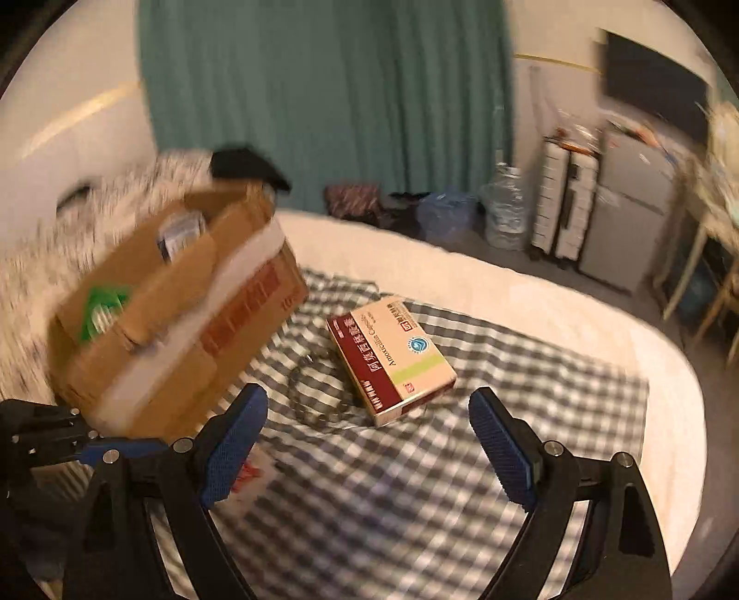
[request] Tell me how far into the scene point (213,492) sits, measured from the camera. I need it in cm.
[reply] around 5.8cm
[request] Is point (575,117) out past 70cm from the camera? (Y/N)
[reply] Y
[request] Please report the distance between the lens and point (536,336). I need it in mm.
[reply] around 243mm
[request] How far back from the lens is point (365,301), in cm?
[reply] around 28.7cm
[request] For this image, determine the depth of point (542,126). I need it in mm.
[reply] around 1150mm
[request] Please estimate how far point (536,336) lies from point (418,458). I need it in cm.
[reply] around 16.2cm
